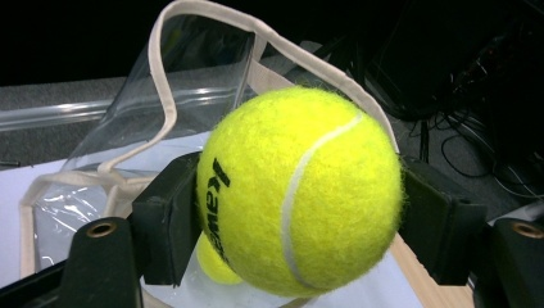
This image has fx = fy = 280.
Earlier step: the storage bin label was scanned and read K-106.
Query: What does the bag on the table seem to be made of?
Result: It seems to be made of clear plastic with cream fabric trim.
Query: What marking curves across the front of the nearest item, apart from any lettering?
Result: A curved white line
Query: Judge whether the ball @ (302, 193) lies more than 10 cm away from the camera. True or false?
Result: False.
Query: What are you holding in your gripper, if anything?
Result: A yellow-green tennis ball
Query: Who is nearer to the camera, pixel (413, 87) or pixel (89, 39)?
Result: Pixel (89, 39).
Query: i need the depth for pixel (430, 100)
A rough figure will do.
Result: Roughly 147 cm.
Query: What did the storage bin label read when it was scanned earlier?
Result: K-106
